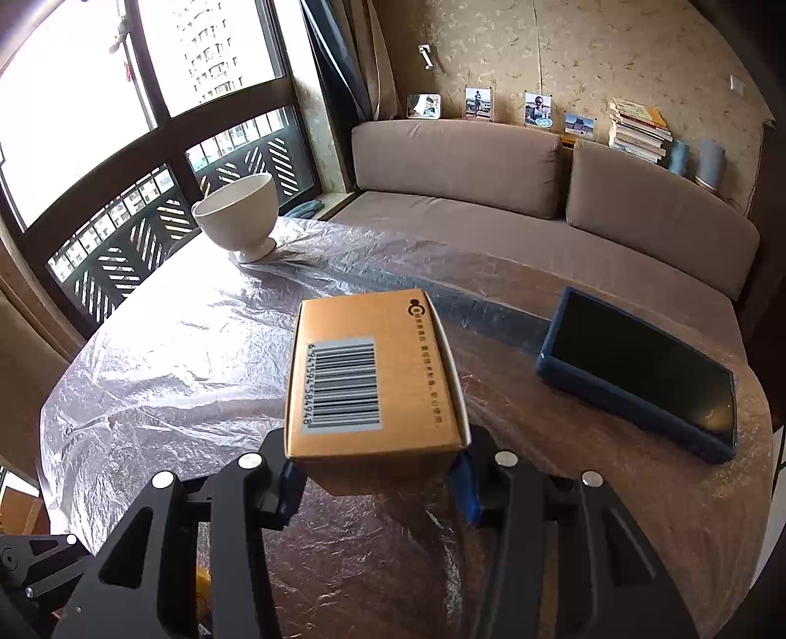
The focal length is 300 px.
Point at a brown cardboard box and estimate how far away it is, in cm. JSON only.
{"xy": [375, 404], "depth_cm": 7.8}
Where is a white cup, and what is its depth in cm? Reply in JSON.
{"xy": [238, 216], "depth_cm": 22.9}
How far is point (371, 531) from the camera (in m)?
0.114
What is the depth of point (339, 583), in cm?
9.8
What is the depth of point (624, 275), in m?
0.740
